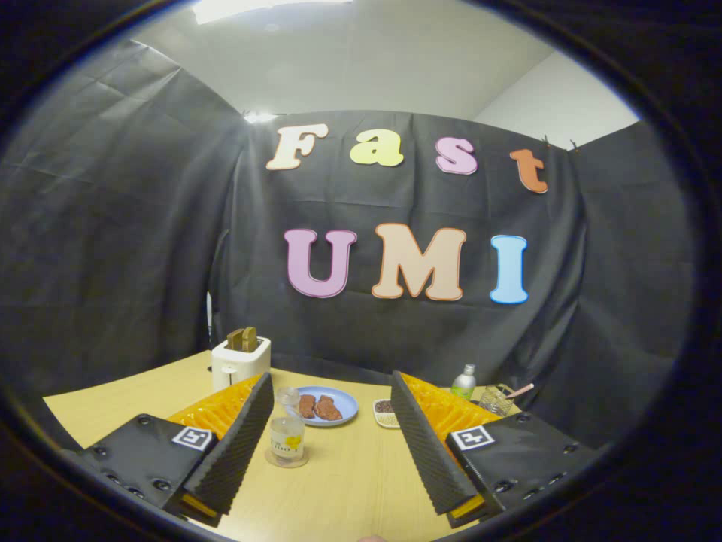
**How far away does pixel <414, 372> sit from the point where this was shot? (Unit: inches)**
33.7 inches, roughly.

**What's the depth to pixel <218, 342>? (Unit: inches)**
The depth is 40.1 inches.

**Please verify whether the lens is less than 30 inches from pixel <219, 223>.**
No.

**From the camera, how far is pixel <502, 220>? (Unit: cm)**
Looks like 80.9 centimetres.

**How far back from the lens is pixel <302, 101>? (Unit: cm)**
I'd say 140.2 centimetres.

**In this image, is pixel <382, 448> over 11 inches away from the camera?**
Yes.

